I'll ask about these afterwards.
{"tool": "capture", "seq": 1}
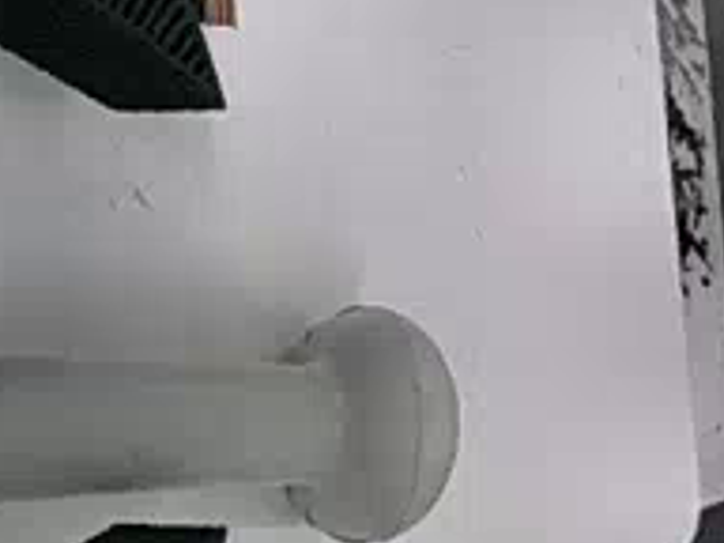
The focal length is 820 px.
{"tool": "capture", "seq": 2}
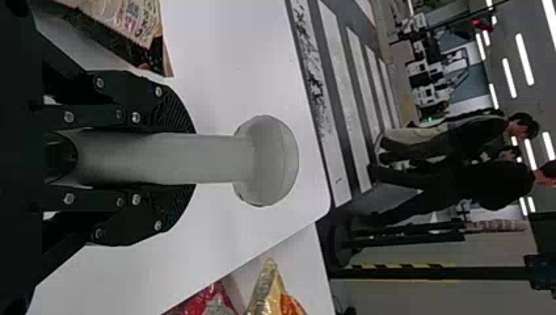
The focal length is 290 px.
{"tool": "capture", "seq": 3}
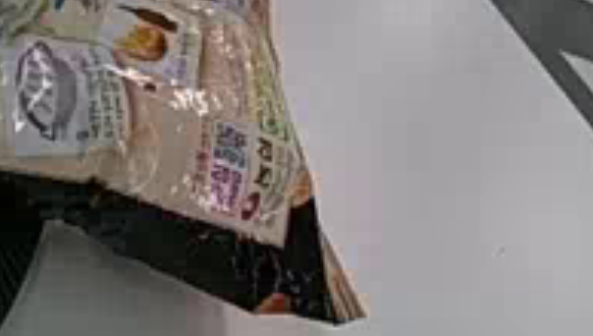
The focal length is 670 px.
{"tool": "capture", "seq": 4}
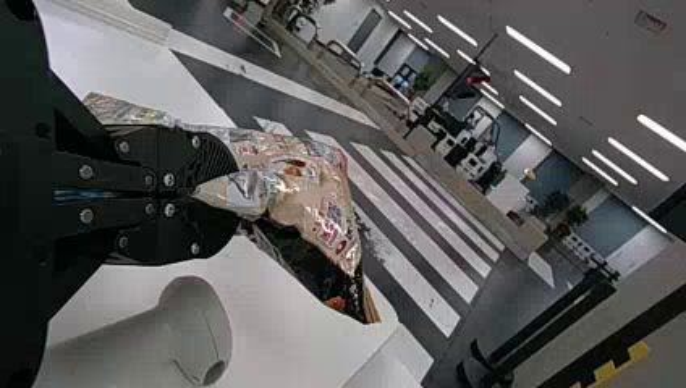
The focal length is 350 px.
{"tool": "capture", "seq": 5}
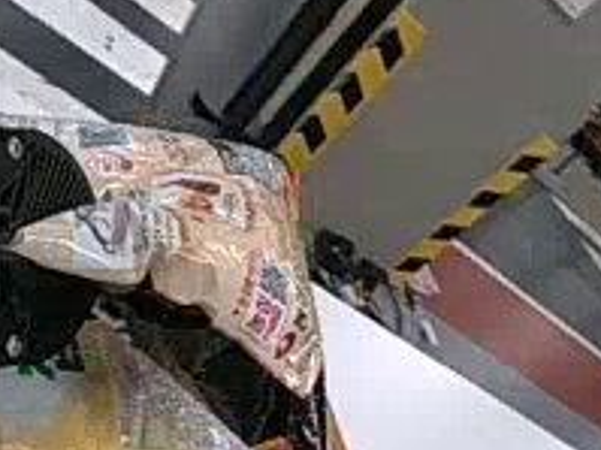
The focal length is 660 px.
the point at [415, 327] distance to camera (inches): 93.4
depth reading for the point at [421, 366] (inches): 25.4
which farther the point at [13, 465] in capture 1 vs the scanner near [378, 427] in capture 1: scanner near [378, 427] in capture 1
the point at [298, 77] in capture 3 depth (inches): 13.9
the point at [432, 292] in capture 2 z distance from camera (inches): 76.0
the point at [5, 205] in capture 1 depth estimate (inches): 9.0
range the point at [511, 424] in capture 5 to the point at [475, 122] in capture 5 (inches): 65.1
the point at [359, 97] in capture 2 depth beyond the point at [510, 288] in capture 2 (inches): 82.5
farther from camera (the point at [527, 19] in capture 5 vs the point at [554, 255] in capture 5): point at [554, 255] in capture 5
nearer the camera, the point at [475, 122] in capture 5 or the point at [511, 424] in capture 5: point at [511, 424] in capture 5
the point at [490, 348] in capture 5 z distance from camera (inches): 111.7
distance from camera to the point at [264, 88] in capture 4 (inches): 151.8
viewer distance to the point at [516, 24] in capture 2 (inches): 257.9
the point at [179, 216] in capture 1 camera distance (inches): 10.4
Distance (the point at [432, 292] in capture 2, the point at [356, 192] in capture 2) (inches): 46.1
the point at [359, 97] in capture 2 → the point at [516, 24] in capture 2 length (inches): 222.7
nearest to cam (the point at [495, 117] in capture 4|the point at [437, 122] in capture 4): point at [437, 122] in capture 4
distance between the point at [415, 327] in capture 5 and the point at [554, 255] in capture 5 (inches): 126.0
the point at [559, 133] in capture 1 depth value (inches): 16.9
